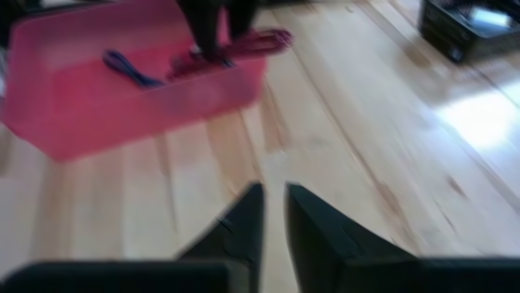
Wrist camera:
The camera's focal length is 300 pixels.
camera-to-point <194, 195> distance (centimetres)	28
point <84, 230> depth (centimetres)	26
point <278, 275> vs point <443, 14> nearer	point <278, 275>
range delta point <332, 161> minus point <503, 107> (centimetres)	-5
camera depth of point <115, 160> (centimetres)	31
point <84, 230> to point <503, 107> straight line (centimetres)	46
